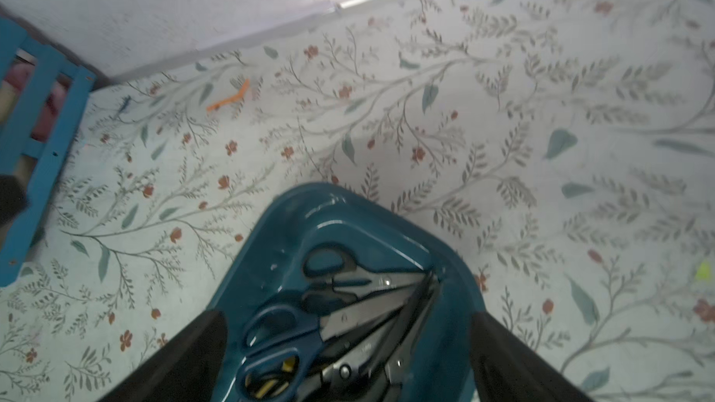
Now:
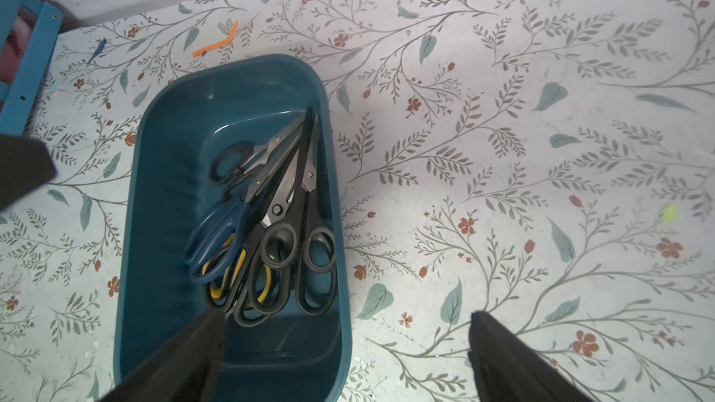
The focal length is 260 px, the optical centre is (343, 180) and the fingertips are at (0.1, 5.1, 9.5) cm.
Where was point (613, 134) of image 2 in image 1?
[631, 183]
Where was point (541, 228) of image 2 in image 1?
[560, 287]
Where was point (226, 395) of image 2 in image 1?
out of view
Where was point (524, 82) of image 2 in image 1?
[530, 129]
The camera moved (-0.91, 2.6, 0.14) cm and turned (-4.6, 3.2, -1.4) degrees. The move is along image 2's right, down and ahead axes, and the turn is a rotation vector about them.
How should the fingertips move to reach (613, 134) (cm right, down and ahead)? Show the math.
Same point in image 1: (631, 183)
Lens distortion: small, but non-square pixels can throw off triangulation
Depth ≈ 21.5 cm
Right of the camera ≈ 22.4 cm
Down from the camera ≈ -3.5 cm
Offset = (right, down, depth) - fingertips = (22.4, -3.5, 21.5) - (0.1, 5.1, 9.5) = (22.3, -8.6, 12.0) cm
If I closed now, would that point be between the fingertips? no
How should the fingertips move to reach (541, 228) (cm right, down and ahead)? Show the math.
Same point in image 1: (560, 287)
Lens distortion: small, but non-square pixels can throw off triangulation
Depth ≈ 20.9 cm
Right of the camera ≈ 15.9 cm
Down from the camera ≈ 3.6 cm
Offset = (right, down, depth) - fingertips = (15.9, 3.6, 20.9) - (0.1, 5.1, 9.5) = (15.8, -1.5, 11.4) cm
If I closed now, would that point be between the fingertips? no
